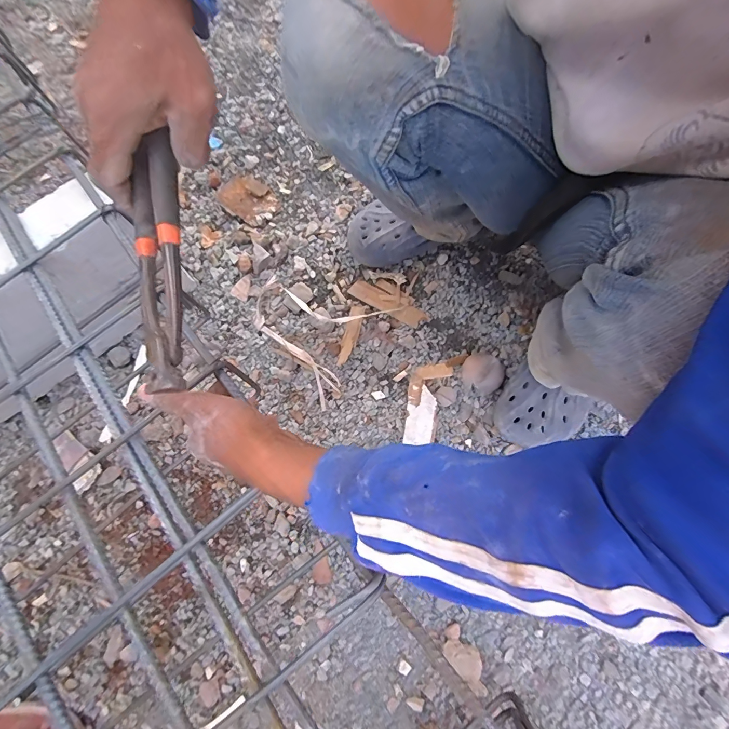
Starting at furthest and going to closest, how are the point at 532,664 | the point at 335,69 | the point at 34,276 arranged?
the point at 532,664
the point at 34,276
the point at 335,69

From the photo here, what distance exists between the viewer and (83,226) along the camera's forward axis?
16.69 inches

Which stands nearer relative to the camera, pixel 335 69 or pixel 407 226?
pixel 335 69

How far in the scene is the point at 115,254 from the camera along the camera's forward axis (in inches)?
19.12

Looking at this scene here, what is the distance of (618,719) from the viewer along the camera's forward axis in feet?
1.450

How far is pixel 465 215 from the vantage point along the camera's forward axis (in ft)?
1.603

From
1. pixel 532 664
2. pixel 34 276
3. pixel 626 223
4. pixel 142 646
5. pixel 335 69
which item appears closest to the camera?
pixel 626 223

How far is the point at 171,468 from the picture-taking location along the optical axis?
1.800ft

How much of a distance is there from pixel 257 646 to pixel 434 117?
42.1 centimetres

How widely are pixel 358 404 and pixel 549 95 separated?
0.412 metres

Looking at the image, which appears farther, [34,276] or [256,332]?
[256,332]

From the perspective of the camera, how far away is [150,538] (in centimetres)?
52.9

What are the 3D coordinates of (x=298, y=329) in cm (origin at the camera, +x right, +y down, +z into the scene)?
(-10.4, -5.4, 59.7)

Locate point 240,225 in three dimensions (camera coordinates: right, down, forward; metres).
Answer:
(-0.214, -0.240, 0.658)

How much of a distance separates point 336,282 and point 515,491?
50.0 cm

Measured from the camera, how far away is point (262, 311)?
611 millimetres

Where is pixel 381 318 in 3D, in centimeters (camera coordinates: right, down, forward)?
(2.7, -7.3, 59.8)

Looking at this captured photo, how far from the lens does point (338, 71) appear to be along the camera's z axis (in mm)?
234

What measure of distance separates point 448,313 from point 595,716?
533mm

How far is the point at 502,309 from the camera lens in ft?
1.910

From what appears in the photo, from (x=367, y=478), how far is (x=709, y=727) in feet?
1.858

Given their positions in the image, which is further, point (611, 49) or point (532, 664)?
point (532, 664)

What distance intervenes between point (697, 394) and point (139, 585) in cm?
38.9
